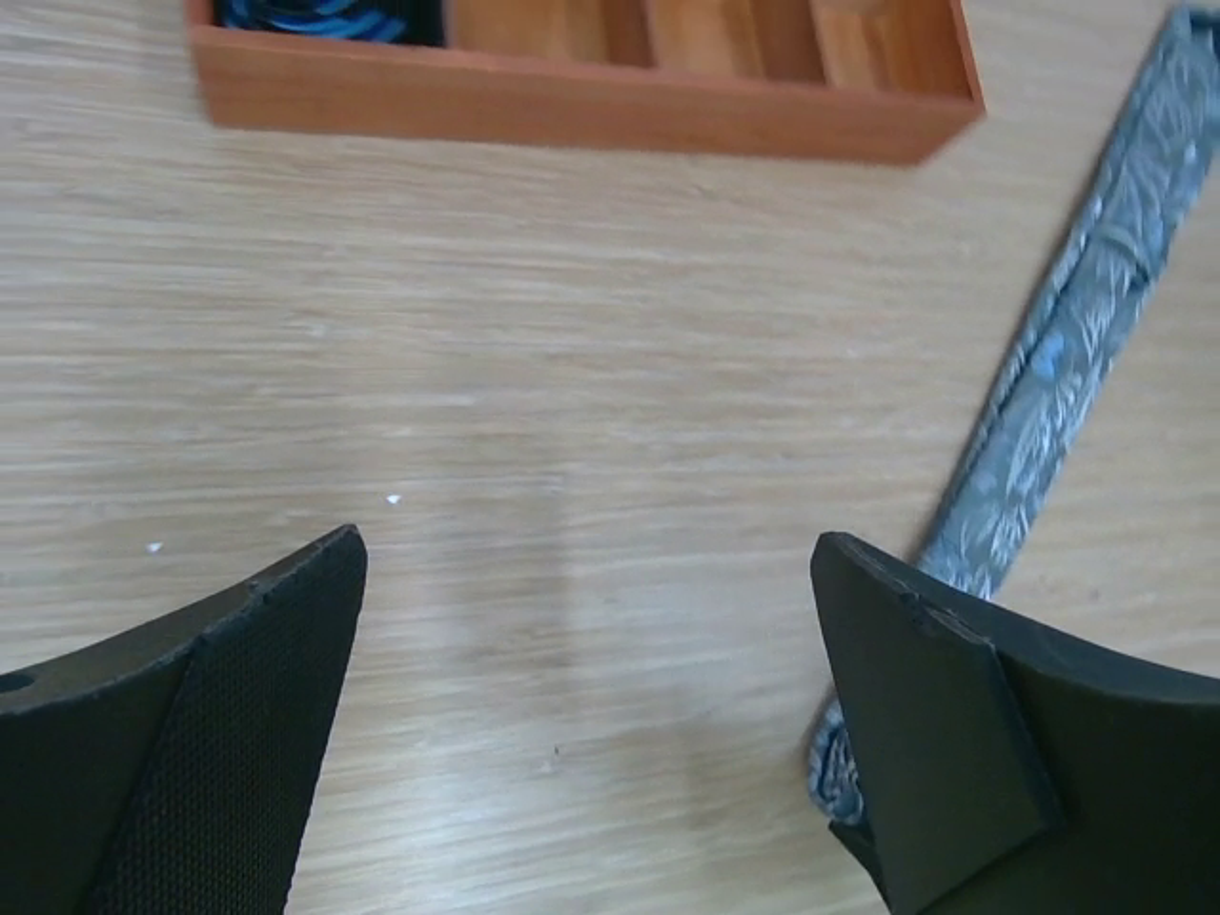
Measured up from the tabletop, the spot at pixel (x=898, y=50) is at 1.9 centimeters.
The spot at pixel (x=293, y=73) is 3.9 centimeters above the tabletop.
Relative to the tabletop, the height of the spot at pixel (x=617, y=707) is 0.0 centimeters.
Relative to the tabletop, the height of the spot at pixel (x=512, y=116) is 2.0 centimeters.
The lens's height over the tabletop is 29.4 centimeters.
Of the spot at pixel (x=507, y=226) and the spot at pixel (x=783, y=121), the spot at pixel (x=783, y=121) is higher.
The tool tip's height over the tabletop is 15.1 centimeters.
